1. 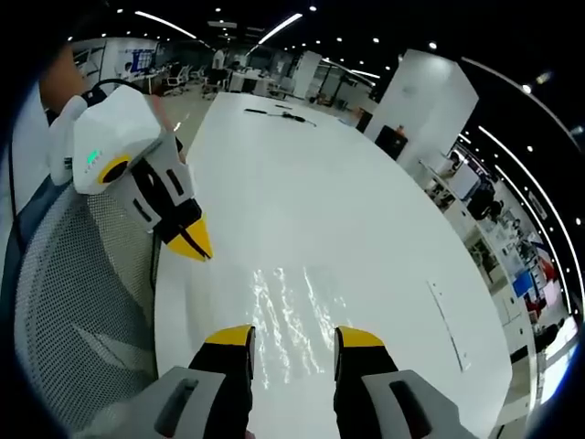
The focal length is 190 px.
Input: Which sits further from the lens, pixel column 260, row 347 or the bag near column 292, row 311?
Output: The bag near column 292, row 311.
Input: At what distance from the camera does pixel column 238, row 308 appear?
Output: 23.6cm.
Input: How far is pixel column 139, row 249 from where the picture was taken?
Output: 21.8cm.
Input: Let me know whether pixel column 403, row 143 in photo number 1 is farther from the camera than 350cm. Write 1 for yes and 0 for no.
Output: 0
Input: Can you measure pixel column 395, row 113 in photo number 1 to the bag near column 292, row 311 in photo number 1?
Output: 251.8cm.
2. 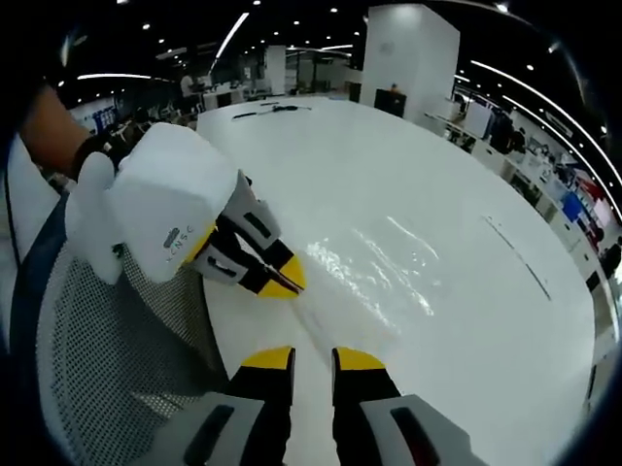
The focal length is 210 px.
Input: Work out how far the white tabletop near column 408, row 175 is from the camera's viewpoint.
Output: 44.4cm.
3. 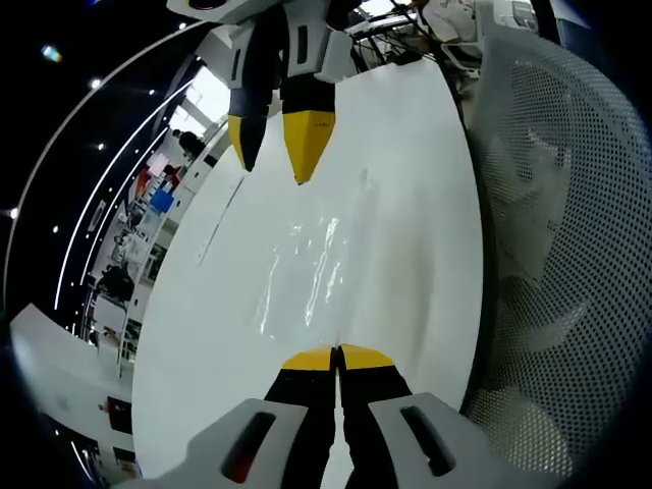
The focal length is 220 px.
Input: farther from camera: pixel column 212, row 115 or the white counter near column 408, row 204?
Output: Pixel column 212, row 115.
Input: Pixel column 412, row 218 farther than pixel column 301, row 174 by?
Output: 8.7cm.
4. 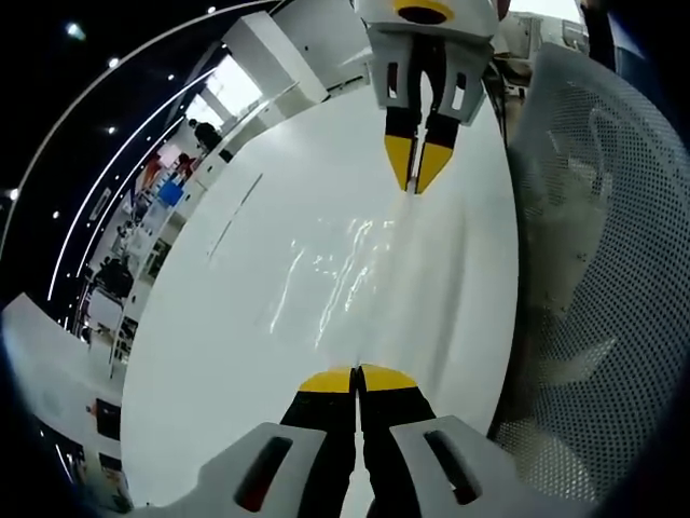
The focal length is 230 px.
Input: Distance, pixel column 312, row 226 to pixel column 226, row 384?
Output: 27.0cm.
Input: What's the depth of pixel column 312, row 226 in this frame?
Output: 33.4cm.
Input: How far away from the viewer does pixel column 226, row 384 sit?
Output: 25.6cm.
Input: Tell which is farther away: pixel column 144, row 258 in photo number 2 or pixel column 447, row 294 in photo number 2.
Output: Pixel column 447, row 294 in photo number 2.
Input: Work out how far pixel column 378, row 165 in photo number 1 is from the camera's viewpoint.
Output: 87.2cm.
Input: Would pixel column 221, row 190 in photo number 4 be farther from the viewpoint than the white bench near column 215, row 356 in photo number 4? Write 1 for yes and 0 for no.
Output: 1
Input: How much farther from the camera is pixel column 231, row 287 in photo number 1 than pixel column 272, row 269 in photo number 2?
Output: 5.7cm.
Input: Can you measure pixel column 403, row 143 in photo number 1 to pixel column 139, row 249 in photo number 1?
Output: 242.6cm.
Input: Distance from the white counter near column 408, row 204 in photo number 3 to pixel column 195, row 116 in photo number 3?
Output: 618.9cm.
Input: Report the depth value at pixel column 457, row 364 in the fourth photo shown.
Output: 15.5cm.
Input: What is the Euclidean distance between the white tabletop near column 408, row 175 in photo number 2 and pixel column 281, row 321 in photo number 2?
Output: 44.5cm.
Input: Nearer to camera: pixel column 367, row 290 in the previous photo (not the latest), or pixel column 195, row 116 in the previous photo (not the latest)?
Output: Pixel column 367, row 290 in the previous photo (not the latest).
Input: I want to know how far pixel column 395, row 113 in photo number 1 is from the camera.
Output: 177.6cm.
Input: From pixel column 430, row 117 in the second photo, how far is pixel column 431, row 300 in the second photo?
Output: 237.4cm.
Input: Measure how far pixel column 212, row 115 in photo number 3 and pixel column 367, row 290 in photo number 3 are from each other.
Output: 585.9cm.
